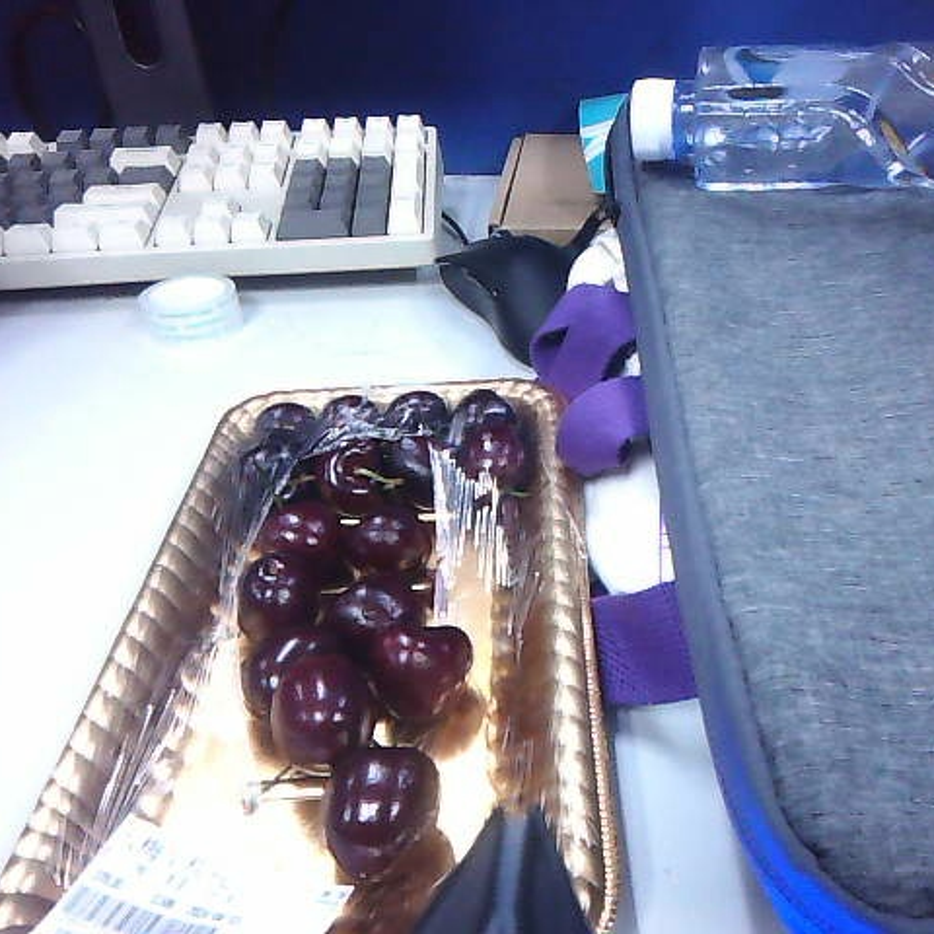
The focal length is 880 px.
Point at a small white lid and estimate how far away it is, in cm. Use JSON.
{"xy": [652, 92], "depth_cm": 39.7}
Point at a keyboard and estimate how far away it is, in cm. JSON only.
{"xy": [104, 205], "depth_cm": 48.7}
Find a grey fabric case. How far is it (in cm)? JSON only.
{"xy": [933, 475], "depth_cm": 23.3}
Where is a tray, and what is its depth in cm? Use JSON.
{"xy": [536, 748], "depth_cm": 23.3}
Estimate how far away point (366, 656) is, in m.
0.242
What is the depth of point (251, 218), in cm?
47.6
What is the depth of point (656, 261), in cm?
33.8
